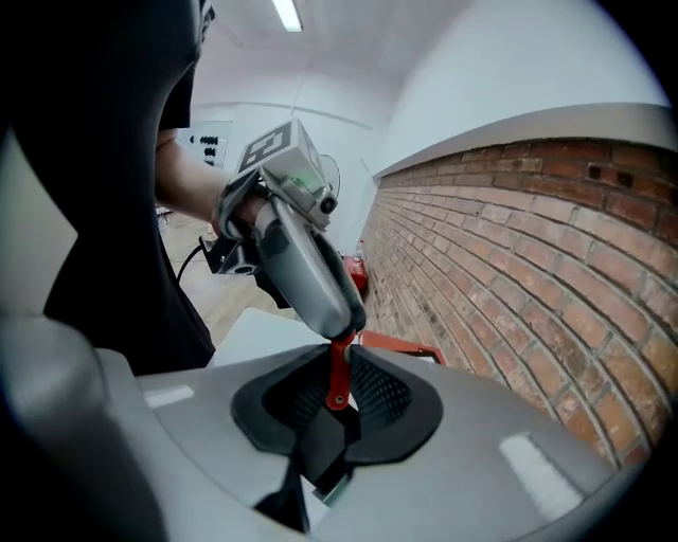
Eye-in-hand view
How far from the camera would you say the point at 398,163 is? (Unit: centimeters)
about 106.5 cm
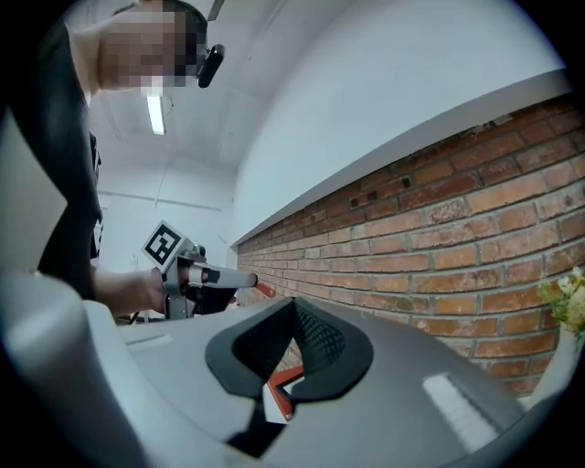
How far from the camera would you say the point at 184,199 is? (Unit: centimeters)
about 212.0 cm
